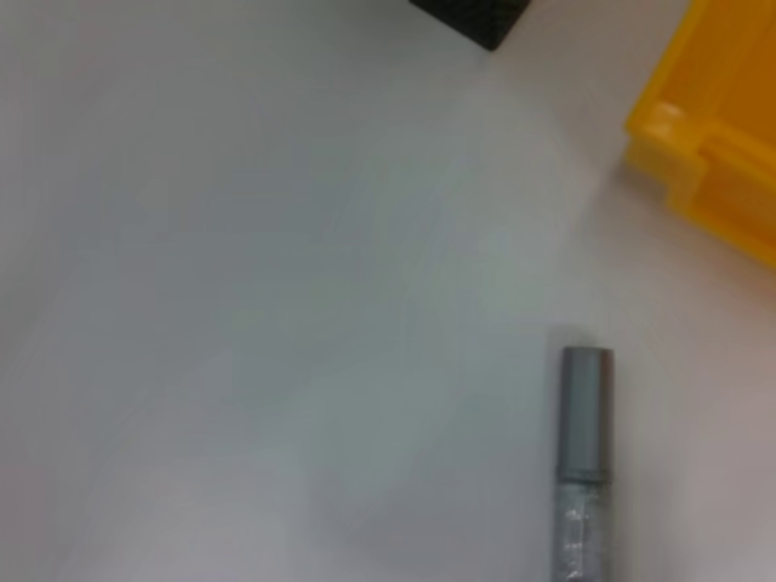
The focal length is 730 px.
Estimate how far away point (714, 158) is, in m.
0.14
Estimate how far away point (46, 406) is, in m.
0.21
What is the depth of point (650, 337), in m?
0.19
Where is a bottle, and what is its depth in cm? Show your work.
Location: (583, 479)
Edge pixels: (557, 464), (610, 465)
Span in the image = √((610 − 557)² + (465 − 464)²) = 53 px
True span ≈ 1.3 cm
Depth = focal length × true span ÷ span in the image = 730 × 1.3 ÷ 53 = 17.9 cm
